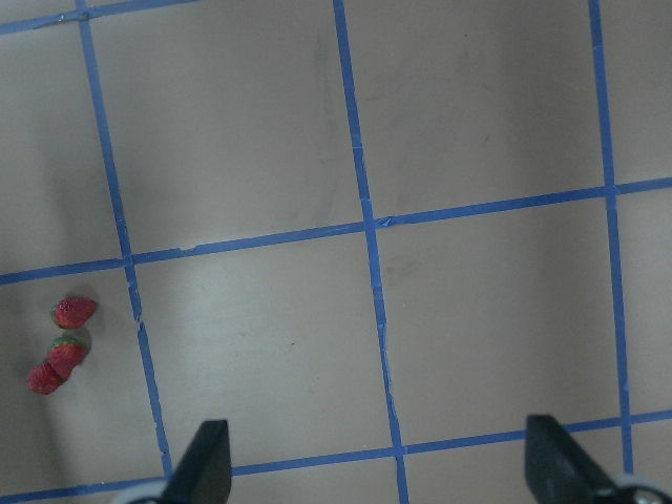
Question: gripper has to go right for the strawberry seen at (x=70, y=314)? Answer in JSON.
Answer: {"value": false}

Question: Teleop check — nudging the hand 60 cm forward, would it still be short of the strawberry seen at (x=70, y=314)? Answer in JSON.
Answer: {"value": false}

